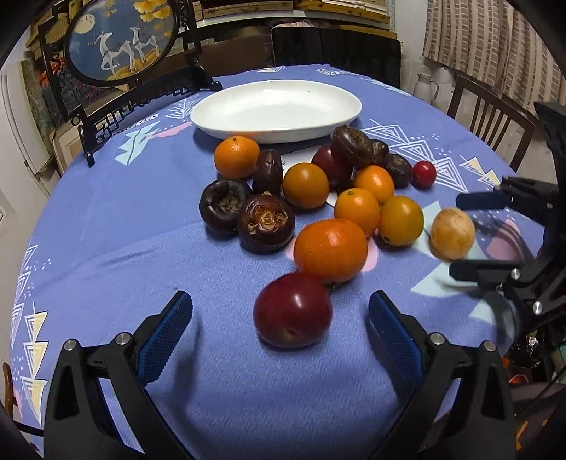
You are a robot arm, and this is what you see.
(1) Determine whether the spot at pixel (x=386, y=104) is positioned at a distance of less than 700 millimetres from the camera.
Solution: yes
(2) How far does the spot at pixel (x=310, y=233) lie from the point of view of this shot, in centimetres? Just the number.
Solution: 11.7
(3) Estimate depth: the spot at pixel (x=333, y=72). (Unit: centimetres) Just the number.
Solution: 50.4
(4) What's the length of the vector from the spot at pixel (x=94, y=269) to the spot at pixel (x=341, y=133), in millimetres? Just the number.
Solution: 256
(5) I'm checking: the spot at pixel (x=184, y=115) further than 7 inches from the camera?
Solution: yes
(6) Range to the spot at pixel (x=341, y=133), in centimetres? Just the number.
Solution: 15.7
